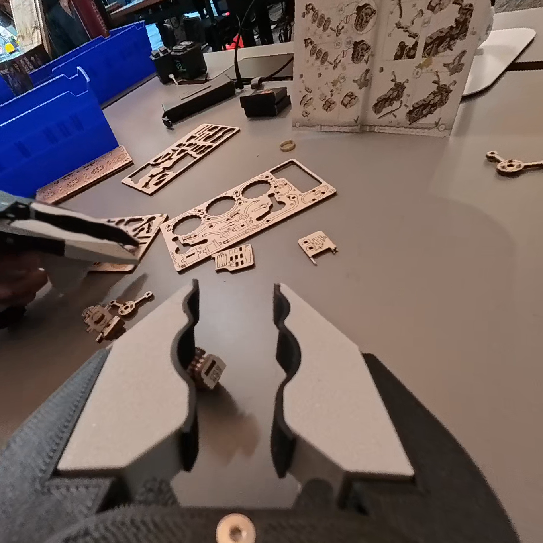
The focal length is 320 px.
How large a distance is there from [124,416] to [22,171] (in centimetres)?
60.6

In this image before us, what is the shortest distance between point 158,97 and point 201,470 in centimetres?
78.8

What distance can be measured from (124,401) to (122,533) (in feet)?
0.103

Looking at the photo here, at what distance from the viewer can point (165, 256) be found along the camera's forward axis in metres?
0.313

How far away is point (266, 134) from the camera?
0.453 m

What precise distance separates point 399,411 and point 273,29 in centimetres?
311.8

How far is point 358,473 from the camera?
0.197ft

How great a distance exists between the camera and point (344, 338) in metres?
0.099

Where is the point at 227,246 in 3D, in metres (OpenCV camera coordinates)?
(-0.042, -0.020, 0.296)

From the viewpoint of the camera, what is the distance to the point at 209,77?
72.4 centimetres

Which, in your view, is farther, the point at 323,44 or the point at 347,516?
the point at 323,44

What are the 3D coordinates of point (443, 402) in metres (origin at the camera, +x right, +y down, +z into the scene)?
(0.086, 0.068, 0.166)

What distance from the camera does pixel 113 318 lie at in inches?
8.25

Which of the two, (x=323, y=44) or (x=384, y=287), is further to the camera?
(x=323, y=44)

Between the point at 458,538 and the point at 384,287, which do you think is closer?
the point at 458,538

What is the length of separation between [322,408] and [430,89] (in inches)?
13.78

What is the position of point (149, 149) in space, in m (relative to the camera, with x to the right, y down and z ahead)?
(-0.200, -0.190, 0.529)

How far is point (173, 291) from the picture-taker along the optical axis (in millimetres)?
274

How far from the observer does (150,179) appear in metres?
0.445

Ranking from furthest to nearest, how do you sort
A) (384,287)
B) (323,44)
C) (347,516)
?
(323,44) → (384,287) → (347,516)

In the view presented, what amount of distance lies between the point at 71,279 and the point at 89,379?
9.67 inches

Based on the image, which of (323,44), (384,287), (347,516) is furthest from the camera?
(323,44)

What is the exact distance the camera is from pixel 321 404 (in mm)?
75
